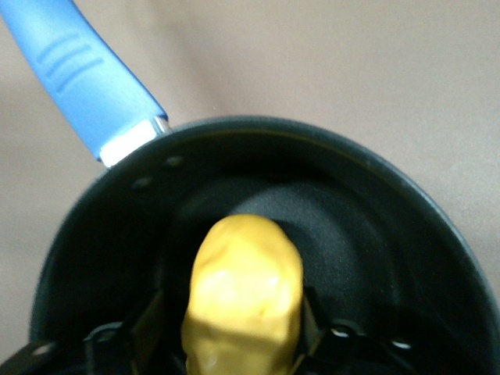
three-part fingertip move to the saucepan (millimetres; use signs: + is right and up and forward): [79, 21, 5]
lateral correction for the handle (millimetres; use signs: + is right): -57
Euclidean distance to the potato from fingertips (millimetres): 35
